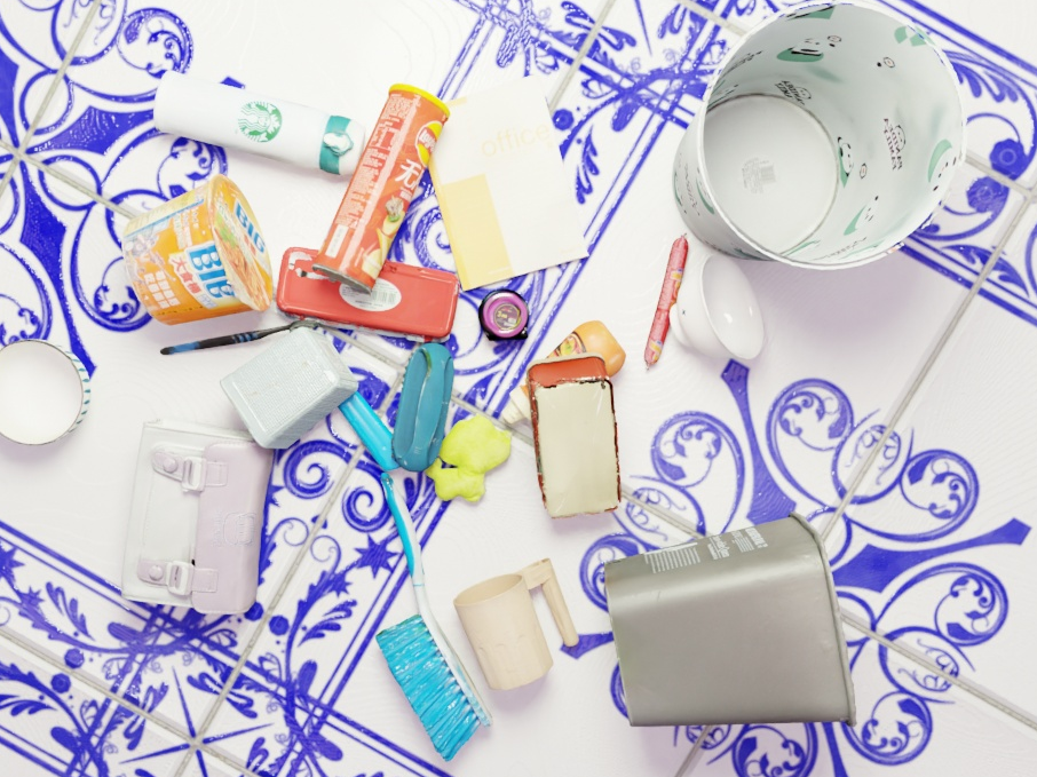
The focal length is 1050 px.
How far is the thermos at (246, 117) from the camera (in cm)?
113.5
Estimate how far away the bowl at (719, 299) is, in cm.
112.4
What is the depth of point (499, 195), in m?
1.15
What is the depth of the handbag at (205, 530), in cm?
116.2
